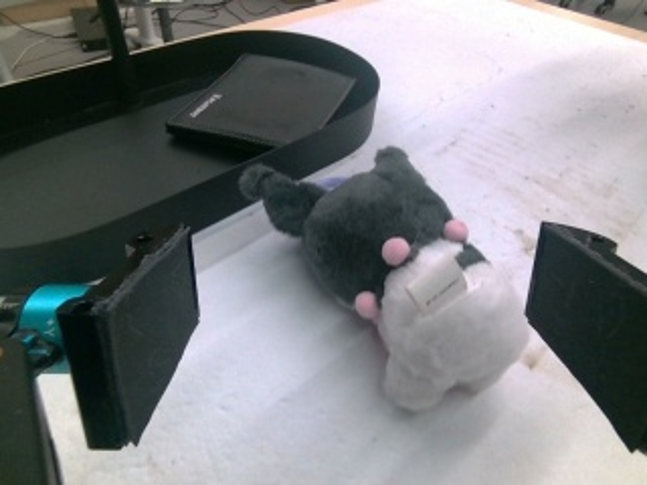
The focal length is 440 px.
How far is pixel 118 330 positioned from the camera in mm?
69

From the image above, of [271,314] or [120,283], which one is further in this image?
[271,314]

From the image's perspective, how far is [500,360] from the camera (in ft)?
0.49

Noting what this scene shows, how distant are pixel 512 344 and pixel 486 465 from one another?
4.5cm

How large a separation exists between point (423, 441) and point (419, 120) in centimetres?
23.8

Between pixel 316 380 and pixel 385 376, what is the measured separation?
0.03 m

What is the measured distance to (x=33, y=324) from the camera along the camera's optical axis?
0.248ft

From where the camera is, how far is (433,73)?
0.39 m

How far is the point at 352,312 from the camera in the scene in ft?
0.65

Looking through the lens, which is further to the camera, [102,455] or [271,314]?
[271,314]

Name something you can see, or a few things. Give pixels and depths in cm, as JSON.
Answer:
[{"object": "toy", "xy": [399, 273], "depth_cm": 15.9}]

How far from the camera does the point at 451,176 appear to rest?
0.28 meters

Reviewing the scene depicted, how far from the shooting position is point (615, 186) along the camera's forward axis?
0.927 ft

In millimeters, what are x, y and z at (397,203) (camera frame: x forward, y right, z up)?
(174, 29, 16)

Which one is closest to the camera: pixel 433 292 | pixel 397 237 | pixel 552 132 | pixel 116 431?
pixel 116 431

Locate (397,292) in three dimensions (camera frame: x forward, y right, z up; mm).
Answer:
(154, 26, -17)

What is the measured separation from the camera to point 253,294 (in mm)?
203

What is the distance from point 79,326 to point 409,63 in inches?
15.62
